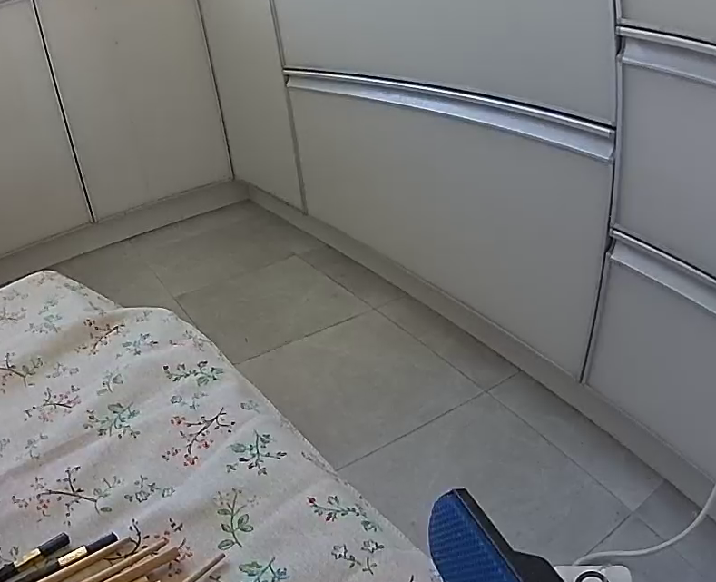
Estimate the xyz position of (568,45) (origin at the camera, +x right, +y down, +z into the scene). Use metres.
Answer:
(0.244, -0.264, 0.543)

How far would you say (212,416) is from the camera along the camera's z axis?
41.2 cm

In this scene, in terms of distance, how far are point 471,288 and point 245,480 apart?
570 mm

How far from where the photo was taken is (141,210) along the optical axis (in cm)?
139.6

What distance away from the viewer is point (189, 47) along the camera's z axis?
1.29 meters

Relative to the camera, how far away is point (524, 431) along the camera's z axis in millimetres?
751

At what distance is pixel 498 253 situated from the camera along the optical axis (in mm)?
770

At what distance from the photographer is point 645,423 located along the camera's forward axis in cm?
61.3

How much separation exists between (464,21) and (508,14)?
3.07 inches

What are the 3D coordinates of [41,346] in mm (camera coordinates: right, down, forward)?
(-317, 53, 498)

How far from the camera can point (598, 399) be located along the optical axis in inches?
28.45

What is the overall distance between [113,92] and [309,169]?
549 millimetres

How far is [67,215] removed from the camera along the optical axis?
127.7cm

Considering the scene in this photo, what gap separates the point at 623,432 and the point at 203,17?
128.5 centimetres

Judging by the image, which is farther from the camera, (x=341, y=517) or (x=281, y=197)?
(x=281, y=197)

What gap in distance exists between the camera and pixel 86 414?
412 millimetres

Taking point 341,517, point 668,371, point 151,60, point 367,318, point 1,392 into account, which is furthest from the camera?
point 151,60

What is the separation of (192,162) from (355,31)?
746mm

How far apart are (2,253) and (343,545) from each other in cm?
128.2

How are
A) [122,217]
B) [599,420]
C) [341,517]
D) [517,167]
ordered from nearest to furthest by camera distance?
1. [341,517]
2. [517,167]
3. [599,420]
4. [122,217]

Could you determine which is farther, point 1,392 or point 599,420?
point 599,420

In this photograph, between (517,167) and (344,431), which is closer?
(517,167)

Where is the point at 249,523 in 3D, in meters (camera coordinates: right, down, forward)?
(-0.064, 0.146, 0.326)
